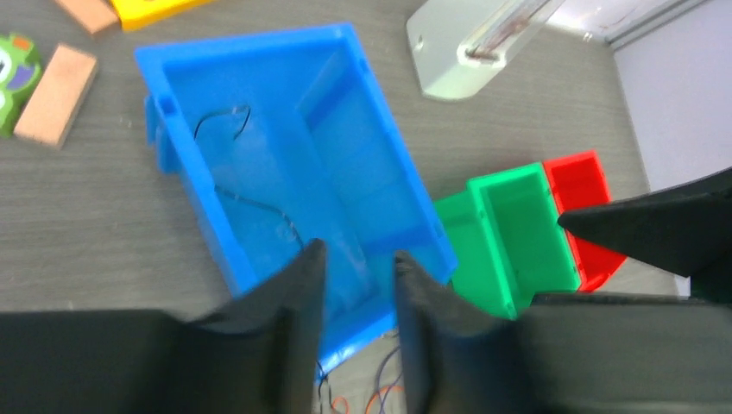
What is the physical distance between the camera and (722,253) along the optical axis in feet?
0.652

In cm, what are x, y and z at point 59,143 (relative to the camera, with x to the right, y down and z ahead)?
(-21.8, -4.6, 26.2)

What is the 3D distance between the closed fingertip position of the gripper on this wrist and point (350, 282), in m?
0.212

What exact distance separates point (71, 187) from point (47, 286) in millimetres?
71

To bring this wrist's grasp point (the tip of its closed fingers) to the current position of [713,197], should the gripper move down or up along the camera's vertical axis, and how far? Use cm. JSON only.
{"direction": "up", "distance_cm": 2.4}

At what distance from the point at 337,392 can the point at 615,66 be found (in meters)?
0.783

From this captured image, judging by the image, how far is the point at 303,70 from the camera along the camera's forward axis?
11.75 inches

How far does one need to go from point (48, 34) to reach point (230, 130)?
0.146 metres

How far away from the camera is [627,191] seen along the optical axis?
0.645 meters

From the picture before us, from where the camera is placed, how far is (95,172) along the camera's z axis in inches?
10.93

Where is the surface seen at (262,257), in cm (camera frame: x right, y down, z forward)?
(-8.9, 4.3, 32.1)

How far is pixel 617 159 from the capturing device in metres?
0.653

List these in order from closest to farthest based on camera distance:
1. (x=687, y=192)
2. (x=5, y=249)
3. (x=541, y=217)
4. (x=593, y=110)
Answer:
(x=687, y=192) < (x=5, y=249) < (x=541, y=217) < (x=593, y=110)

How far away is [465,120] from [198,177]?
1.213 ft

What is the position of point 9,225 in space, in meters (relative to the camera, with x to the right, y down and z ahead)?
(-0.239, 0.012, 0.248)

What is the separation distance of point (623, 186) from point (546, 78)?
237 mm

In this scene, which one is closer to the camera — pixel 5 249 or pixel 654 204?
pixel 654 204

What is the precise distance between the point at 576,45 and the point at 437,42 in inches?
15.66

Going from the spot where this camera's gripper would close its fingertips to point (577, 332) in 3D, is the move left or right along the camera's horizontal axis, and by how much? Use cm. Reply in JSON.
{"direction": "right", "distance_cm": 2.2}

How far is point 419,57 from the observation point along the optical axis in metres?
0.450

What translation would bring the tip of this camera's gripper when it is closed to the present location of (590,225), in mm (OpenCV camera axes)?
(140, -8, 76)

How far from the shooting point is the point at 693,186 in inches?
7.70

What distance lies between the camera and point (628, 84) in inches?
29.15

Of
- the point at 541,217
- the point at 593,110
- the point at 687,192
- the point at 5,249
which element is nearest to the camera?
the point at 687,192

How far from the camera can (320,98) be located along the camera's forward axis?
1.085ft

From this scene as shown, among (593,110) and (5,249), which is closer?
(5,249)

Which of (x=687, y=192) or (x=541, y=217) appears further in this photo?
(x=541, y=217)
